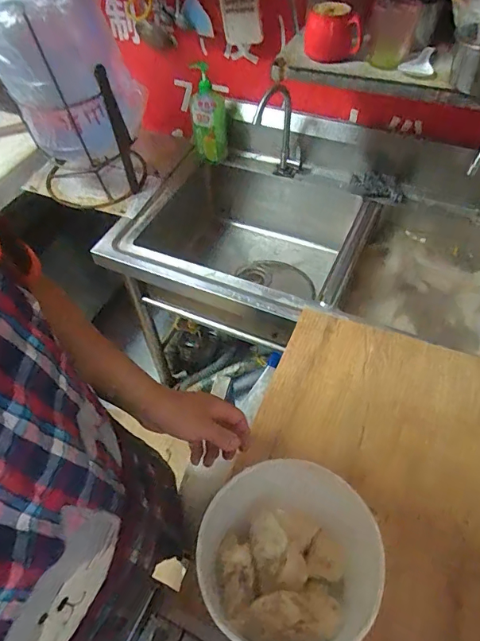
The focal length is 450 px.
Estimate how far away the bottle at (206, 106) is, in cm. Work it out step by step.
Edges: (206, 64), (210, 163)
Actual size ≈ 27.8 cm
Apparent size = √((210 - 206)² + (163 - 64)²) = 99 px
Depth = focal length · actual size / apparent size = 450 · 27.8 / 99 = 126.4 cm
